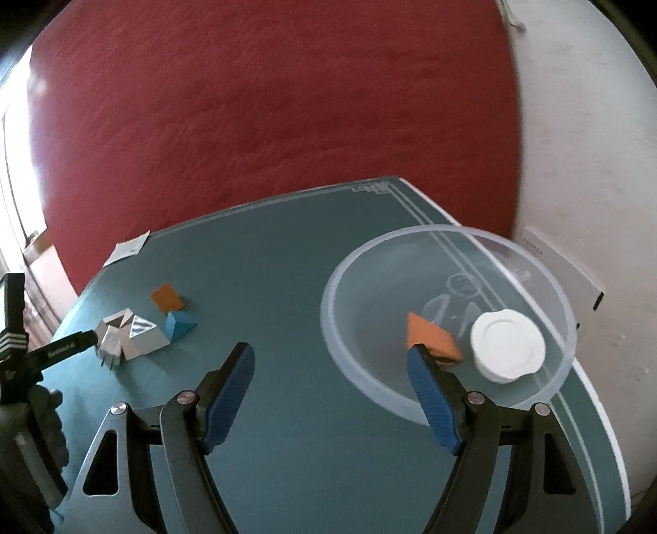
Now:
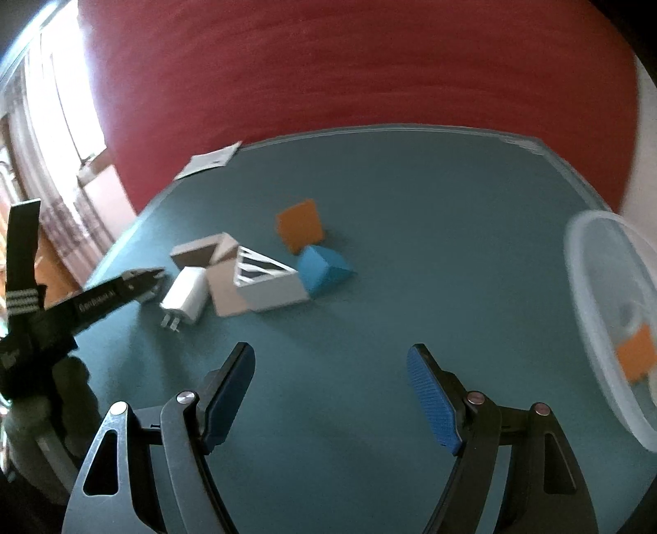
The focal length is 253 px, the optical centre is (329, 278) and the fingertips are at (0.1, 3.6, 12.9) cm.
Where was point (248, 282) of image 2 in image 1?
[134, 335]
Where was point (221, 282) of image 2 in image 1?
[124, 337]
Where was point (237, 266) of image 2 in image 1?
[131, 327]
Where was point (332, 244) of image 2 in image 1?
[188, 308]
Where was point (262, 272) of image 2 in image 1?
[142, 328]
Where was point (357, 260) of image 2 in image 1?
[199, 316]
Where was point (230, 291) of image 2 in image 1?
[129, 343]
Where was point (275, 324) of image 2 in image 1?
[154, 360]
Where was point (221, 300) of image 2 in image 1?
[126, 349]
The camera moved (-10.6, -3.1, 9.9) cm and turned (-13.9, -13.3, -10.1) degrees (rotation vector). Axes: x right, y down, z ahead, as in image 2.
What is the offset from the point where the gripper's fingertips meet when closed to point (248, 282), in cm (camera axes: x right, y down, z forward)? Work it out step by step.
Same point in image 1: (134, 335)
Lens distortion: too large to triangulate
Depth by eye ≈ 15.4 cm
Right of the camera ≈ -5.1 cm
Down from the camera ≈ 0.3 cm
From the fingertips = (right, down, depth) - fingertips = (-5.1, 0.3, 15.4) - (0.1, 3.6, 12.9) = (-5.2, -3.3, 2.5) cm
Would closing now pinch that exact spot? no
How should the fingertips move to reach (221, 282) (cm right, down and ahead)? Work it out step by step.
Same point in image 1: (124, 337)
Lens distortion: too large to triangulate
Depth by eye ≈ 17.5 cm
Right of the camera ≈ -8.0 cm
Down from the camera ≈ 0.4 cm
From the fingertips = (right, down, depth) - fingertips = (-8.0, 0.4, 17.5) - (0.1, 3.6, 12.9) = (-8.1, -3.2, 4.6) cm
Would closing now pinch that exact spot? no
